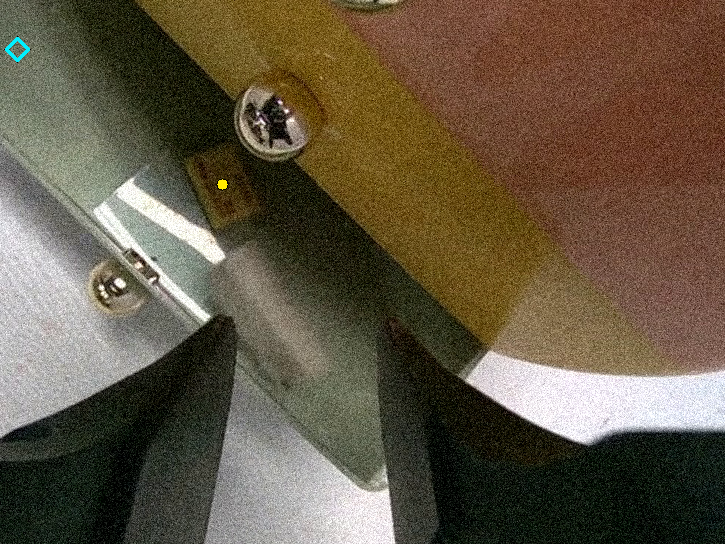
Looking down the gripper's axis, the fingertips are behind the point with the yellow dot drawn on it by 99 mm.
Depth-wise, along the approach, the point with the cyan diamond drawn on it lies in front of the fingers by 106 mm.
